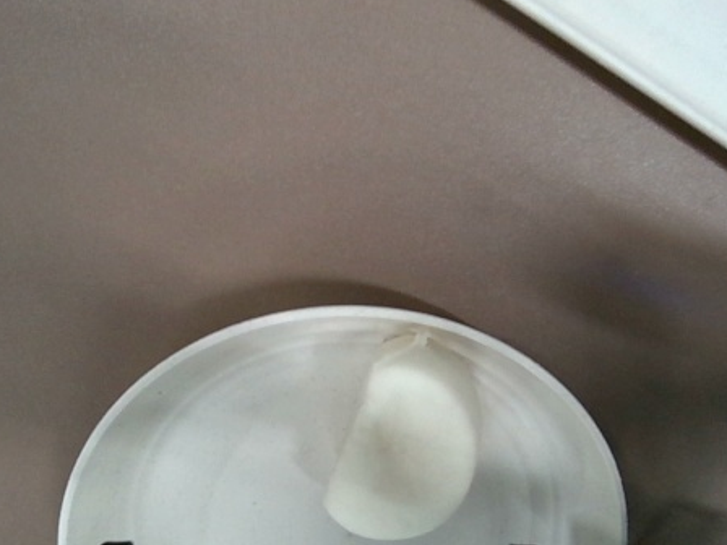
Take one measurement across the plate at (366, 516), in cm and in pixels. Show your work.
True size: about 18.9 cm
Opposite edges: (60, 516), (623, 516)
Size in the image = 623 - 60 = 563 px
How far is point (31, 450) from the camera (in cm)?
22.0
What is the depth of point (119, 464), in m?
0.210
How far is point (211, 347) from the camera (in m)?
0.195
